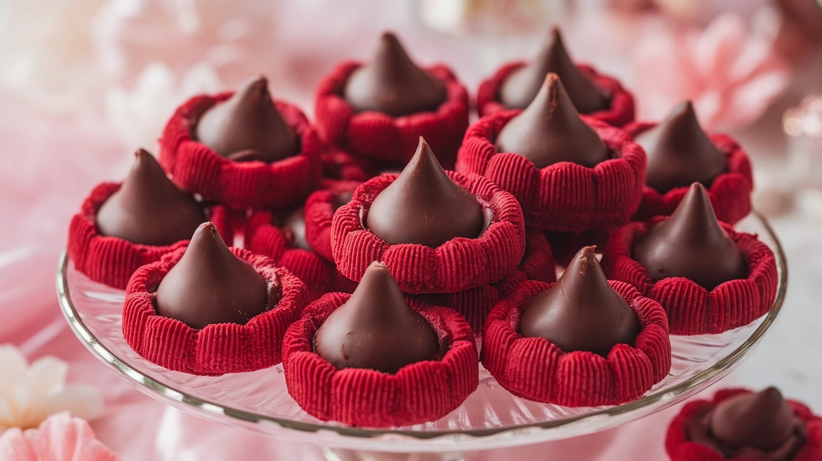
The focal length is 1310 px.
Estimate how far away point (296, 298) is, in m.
0.343
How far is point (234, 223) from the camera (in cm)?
39.9
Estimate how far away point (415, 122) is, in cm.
41.2
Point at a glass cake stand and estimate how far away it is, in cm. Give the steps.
Location: (442, 435)
Endpoints: (71, 327), (727, 371)
Span in pixels = √((727 - 71)² + (371 - 327)²) = 657 px
Real span ≈ 16.6 cm
Distance = focal length × real span / span in pixels = 1310 × 16.6 / 657 = 33.1 cm
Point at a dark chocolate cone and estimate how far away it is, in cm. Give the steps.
Location: (376, 327)
Endpoints: (317, 331), (431, 327)
Span in pixels = √((431 - 317)² + (331 - 327)²) = 114 px
Real span ≈ 2.8 cm
Distance = focal length × real span / span in pixels = 1310 × 2.8 / 114 = 32.2 cm
